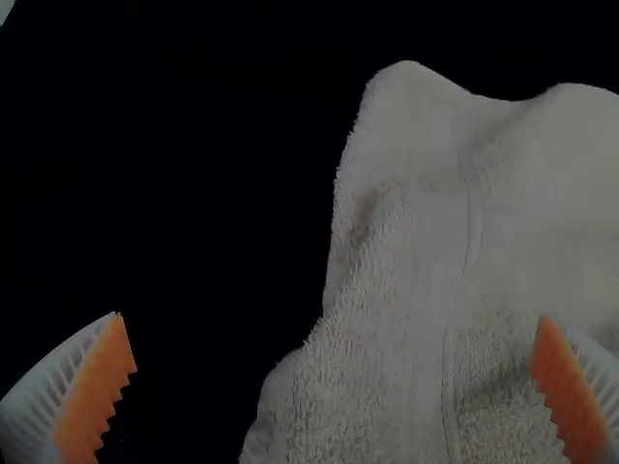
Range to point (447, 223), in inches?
Around 8.1 inches.
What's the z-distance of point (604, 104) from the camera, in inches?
Around 10.2 inches.
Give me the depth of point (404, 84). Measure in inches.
Around 9.6 inches.
